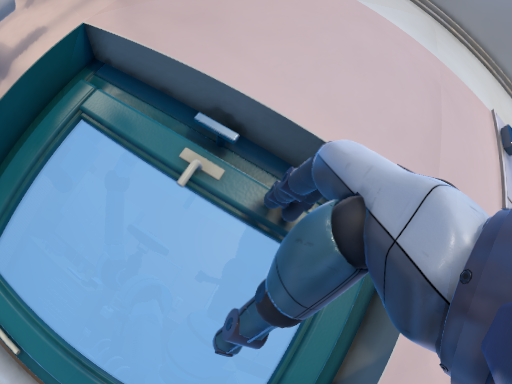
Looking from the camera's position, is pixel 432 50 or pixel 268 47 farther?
pixel 432 50

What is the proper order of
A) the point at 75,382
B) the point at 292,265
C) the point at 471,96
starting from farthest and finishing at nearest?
the point at 471,96
the point at 75,382
the point at 292,265

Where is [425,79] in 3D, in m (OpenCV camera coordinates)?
(0.293, -0.195, 0.345)

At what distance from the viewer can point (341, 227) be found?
0.302 feet

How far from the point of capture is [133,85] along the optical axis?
0.999 ft

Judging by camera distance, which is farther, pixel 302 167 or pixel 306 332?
pixel 306 332

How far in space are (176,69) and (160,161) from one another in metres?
0.106

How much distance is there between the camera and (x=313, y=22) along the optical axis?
32.0cm

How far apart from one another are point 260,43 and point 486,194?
16.20 inches

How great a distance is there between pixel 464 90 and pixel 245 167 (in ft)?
1.637

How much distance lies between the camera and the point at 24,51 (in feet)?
0.687

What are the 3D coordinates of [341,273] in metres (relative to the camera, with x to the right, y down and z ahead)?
(0.033, 0.032, 0.092)

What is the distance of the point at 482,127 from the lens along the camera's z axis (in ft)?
1.175

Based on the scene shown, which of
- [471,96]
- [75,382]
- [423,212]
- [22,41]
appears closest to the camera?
[423,212]

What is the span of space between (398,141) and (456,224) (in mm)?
255

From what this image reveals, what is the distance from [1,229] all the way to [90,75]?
9.79 inches

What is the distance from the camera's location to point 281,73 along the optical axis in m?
0.266

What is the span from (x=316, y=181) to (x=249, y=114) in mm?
156

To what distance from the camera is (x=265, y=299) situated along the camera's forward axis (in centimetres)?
11.8

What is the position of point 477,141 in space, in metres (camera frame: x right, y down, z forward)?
(0.400, -0.091, 0.333)

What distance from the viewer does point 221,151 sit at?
29.9 cm

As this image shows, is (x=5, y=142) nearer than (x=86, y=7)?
Yes

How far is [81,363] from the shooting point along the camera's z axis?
18.1cm
